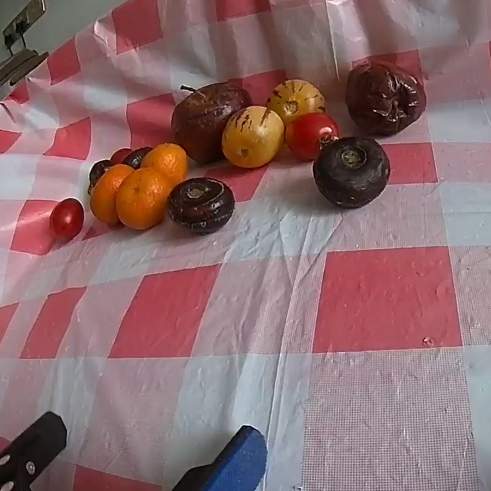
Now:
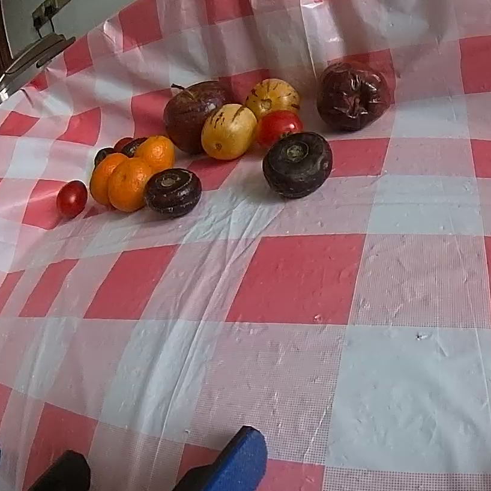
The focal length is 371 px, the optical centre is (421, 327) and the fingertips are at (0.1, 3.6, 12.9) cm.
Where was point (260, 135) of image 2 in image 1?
[291, 140]
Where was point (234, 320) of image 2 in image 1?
[325, 350]
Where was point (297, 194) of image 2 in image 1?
[357, 204]
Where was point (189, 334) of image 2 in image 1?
[268, 371]
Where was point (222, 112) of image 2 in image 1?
[247, 115]
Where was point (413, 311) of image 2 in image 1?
out of view
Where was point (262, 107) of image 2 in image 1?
[288, 109]
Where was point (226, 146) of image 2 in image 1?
[254, 152]
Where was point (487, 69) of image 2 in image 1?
out of view
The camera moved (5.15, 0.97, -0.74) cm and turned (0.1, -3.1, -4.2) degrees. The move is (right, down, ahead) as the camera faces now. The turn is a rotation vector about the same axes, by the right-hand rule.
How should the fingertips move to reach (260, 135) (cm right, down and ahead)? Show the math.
Match in image 1: (291, 140)
Lens distortion: too large to triangulate
Estimated depth ~ 22.1 cm
Right of the camera ~ -11.5 cm
Down from the camera ~ -13.6 cm
From the fingertips = (right, down, depth) - fingertips = (-11.5, -13.6, 22.1) - (0.1, 3.6, 12.9) = (-11.6, -17.2, 9.2) cm
Between the fingers? no
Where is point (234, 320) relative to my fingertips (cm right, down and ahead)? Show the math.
Match in image 1: (325, 350)
Lens distortion: too large to triangulate
Estimated depth ~ 14.7 cm
Right of the camera ~ -8.1 cm
Down from the camera ~ -0.3 cm
From the fingertips = (right, down, depth) - fingertips = (-8.1, -0.3, 14.7) - (0.1, 3.6, 12.9) = (-8.2, -3.9, 1.8) cm
Between the fingers? no
